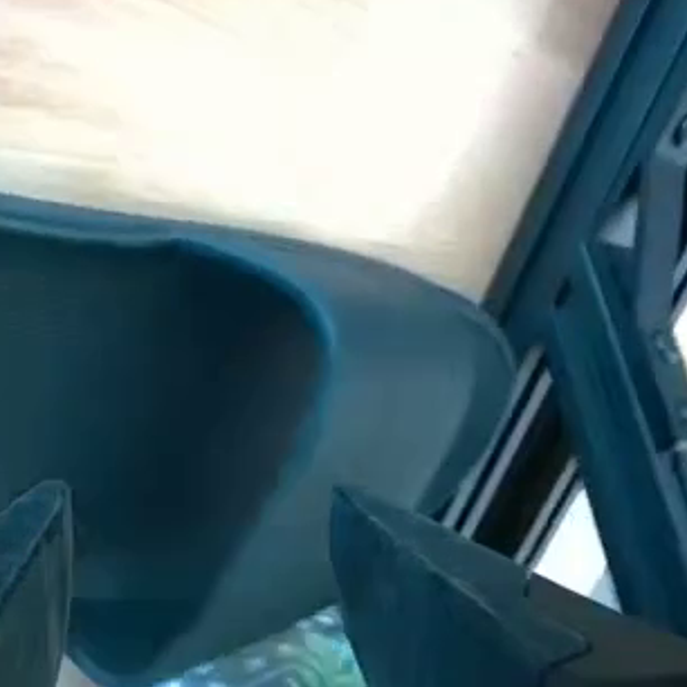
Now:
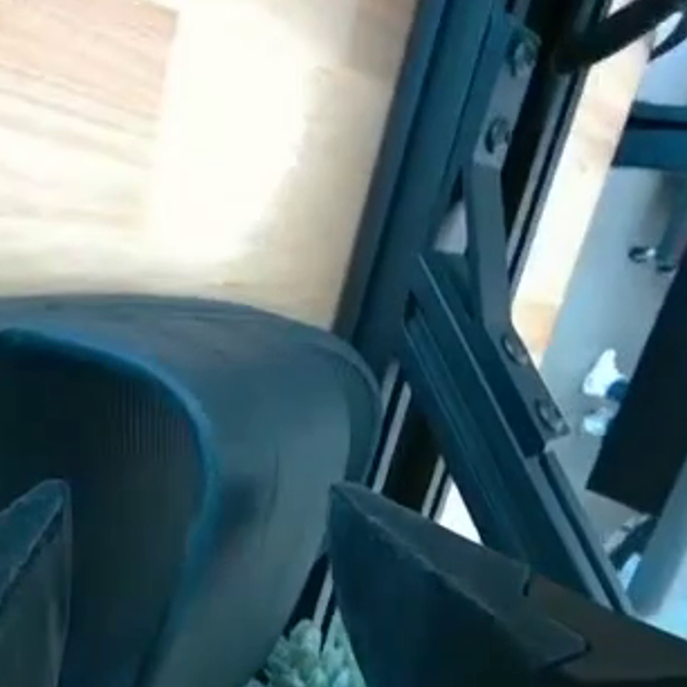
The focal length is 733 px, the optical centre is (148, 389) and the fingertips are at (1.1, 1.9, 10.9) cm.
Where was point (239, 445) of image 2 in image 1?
[365, 380]
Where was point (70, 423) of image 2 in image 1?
[221, 342]
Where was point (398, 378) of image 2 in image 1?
[539, 362]
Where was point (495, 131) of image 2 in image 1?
[685, 125]
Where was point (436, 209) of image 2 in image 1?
[607, 200]
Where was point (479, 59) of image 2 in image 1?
[681, 49]
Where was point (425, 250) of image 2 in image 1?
[588, 239]
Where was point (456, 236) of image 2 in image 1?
[624, 228]
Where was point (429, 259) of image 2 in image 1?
[592, 248]
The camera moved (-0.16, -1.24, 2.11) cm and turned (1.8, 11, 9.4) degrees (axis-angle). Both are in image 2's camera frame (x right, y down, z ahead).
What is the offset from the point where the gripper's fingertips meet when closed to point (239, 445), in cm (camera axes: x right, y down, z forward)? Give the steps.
Same point in image 1: (365, 380)
Lens distortion: small
With the camera's turn undone = (365, 380) rotated by (-1.8, -11, -9.4) degrees = (217, 380)
Parallax in y = 380 - 445 = -65 px
Pixels from centre = 380 - 389 = -9 px
Depth = (focal length · move down - pixels from centre · move ahead) / parallax = (733 · (-1.24) - (-9) · 2.11) / (-65) = (-908.92 - (-18.99)) / (-65) = -889.93 / (-65) = 13.7 cm
Right of the camera = (x - centre x) · depth / focal length = (239 - 148) · 13.7 / 733 = 1.7 cm
Down from the camera = (y - centre y) · depth / focal length = (445 - 389) · 13.7 / 733 = 1.0 cm
From the fingertips = (right, down, depth) - fingertips = (1.7, 1.0, 13.7) - (1.1, 1.9, 10.9) = (0.6, -0.9, 2.8) cm
If I closed now, would that point be between the fingertips? no
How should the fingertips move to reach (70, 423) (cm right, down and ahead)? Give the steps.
Same point in image 1: (221, 342)
Lens distortion: small
With the camera's turn undone = (221, 342) rotated by (-1.8, -11, -9.4) degrees = (74, 365)
Parallax in y = 365 - 423 = -58 px
Pixels from centre = 365 - 389 = -24 px
Depth = (focal length · move down - pixels from centre · move ahead) / parallax = (733 · (-1.24) - (-24) · 2.11) / (-58) = (-908.92 - (-50.64)) / (-58) = -858.28 / (-58) = 14.8 cm
Right of the camera = (x - centre x) · depth / focal length = (70 - 148) · 14.8 / 733 = -1.6 cm
Down from the camera = (y - centre y) · depth / focal length = (423 - 389) · 14.8 / 733 = 0.7 cm
From the fingertips = (right, down, depth) - fingertips = (-1.6, 0.7, 14.8) - (1.1, 1.9, 10.9) = (-2.7, -1.2, 3.9) cm
If I closed now, would that point be between the fingertips? no
